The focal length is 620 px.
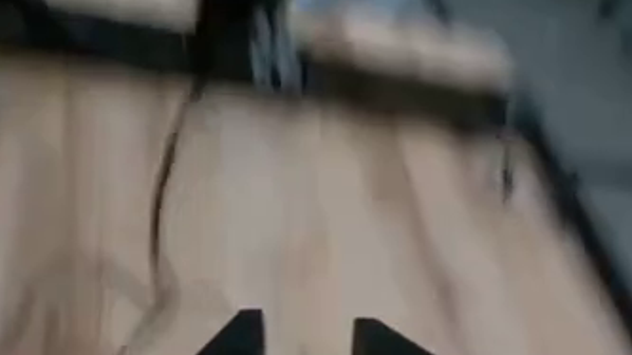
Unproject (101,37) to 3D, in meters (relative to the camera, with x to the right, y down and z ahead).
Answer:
(-0.186, -0.121, 0.527)

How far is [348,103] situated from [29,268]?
35.1cm

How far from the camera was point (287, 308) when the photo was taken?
43.9cm

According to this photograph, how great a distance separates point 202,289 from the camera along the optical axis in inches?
16.60

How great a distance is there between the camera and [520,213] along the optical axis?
618mm

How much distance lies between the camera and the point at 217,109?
0.552 m

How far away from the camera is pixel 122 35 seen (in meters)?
0.544

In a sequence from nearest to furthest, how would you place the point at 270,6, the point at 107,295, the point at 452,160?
the point at 107,295
the point at 270,6
the point at 452,160

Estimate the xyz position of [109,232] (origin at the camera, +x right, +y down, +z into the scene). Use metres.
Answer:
(-0.147, 0.039, 0.423)

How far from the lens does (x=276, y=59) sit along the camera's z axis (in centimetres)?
57.8

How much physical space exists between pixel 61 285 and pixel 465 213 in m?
0.369

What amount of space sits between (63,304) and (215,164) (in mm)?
180

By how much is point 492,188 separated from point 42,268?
43.2cm

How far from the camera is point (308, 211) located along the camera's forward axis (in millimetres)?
511

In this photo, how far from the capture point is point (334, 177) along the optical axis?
552 millimetres

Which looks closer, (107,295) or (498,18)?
(107,295)

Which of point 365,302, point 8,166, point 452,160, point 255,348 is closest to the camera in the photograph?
point 255,348

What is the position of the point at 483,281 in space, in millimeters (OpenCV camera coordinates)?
(142, 90, 536)

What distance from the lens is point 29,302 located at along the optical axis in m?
0.365

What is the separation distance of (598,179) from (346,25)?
71.54 inches

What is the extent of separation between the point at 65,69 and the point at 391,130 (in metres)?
0.314

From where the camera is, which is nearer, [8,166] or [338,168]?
[8,166]

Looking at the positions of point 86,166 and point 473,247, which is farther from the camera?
point 473,247
